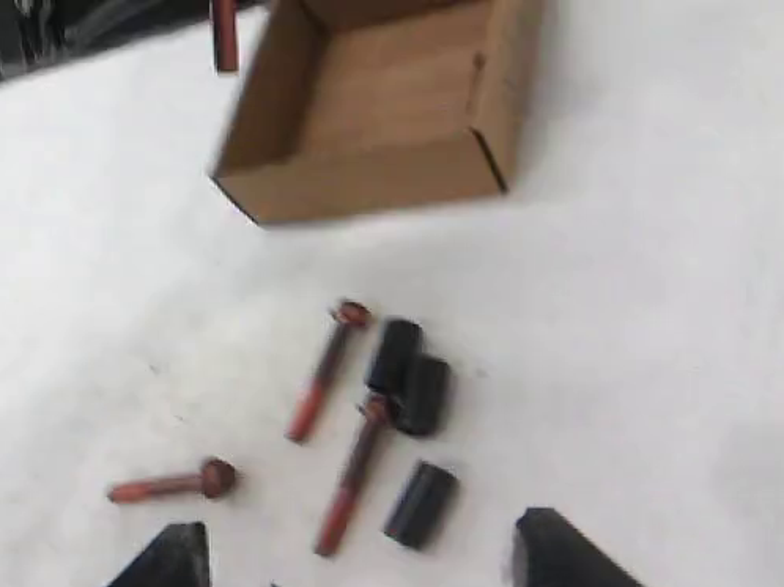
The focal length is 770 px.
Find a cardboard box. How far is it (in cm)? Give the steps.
Location: (380, 103)
Endpoints: (235, 112), (523, 112)
Span in pixels = 523 - 235 = 288 px
True span ≈ 13.9 cm
Distance from the camera = focal length × true span / span in pixels = 770 × 13.9 / 288 = 37.2 cm
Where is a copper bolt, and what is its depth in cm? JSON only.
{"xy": [214, 480], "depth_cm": 33.4}
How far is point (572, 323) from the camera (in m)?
0.30
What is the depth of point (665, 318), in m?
0.29
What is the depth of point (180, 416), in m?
0.37
